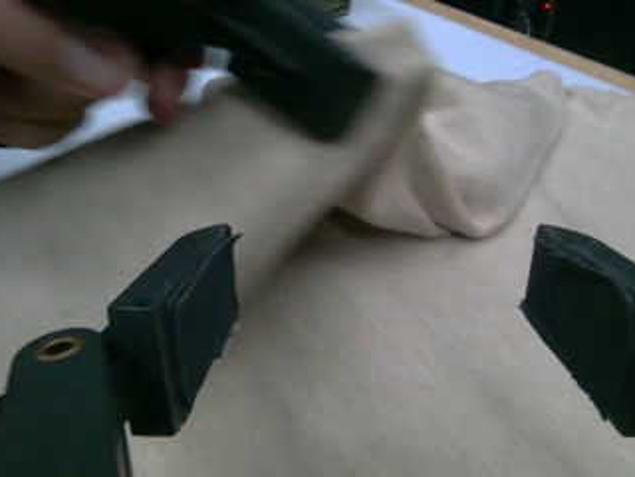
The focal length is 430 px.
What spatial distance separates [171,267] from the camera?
3.18 inches

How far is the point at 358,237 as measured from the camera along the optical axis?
22.2 cm

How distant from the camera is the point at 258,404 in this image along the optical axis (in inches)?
6.30

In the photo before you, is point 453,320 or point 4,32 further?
point 453,320

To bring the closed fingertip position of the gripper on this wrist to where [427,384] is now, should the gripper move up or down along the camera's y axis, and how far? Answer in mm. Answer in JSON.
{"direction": "down", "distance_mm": 50}

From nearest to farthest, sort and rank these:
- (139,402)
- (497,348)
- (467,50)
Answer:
(139,402) < (497,348) < (467,50)

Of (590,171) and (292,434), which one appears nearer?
(292,434)

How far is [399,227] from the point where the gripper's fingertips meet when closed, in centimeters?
11.2

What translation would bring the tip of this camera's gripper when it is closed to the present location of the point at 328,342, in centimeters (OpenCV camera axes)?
(-1.2, 3.6, 6.7)

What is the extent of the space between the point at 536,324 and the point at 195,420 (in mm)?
121

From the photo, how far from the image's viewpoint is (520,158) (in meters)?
0.254

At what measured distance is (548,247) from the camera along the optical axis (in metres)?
0.086

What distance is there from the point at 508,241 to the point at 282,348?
0.135 metres

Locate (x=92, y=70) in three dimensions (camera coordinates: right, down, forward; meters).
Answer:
(-0.068, -0.051, 0.135)

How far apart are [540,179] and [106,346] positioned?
0.275m

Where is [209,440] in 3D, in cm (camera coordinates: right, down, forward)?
(-3.7, 7.0, 15.1)

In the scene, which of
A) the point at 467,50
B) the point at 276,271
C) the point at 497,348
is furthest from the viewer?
the point at 467,50

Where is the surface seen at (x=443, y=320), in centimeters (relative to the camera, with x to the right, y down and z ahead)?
(5.6, 3.6, 18.7)

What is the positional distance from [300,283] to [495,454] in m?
0.104

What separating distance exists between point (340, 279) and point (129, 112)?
0.208 metres

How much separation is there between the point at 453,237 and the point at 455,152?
4.5cm

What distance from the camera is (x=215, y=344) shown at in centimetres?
8.7

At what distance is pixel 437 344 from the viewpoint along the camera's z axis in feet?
0.583

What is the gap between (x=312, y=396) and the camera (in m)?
0.162

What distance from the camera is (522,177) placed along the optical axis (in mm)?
256

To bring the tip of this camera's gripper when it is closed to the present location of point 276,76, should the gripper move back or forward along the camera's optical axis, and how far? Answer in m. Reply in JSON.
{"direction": "forward", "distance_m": 0.032}

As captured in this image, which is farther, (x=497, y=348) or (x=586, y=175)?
(x=586, y=175)
